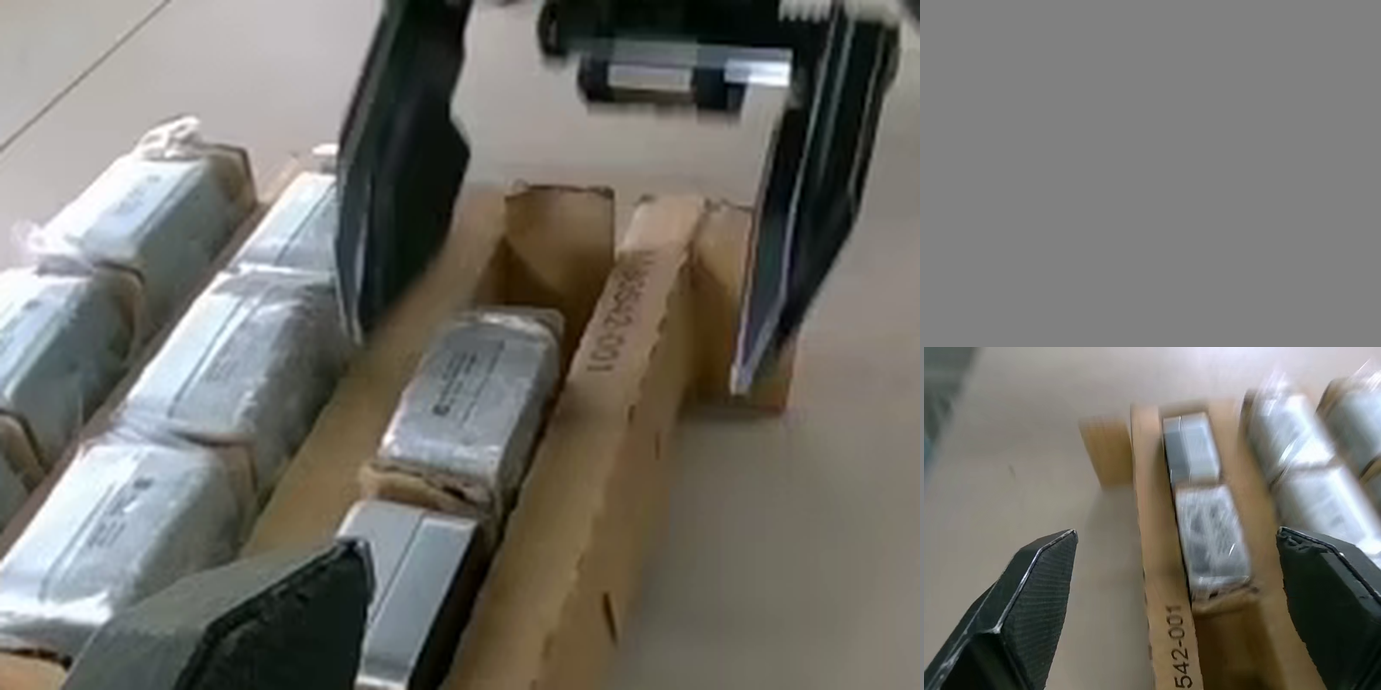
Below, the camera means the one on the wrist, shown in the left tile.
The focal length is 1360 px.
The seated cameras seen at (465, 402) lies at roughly 248 mm from the camera.
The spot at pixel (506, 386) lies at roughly 250 mm from the camera.
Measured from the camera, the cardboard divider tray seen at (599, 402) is 259 mm away.
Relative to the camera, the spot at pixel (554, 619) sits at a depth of 219 mm.
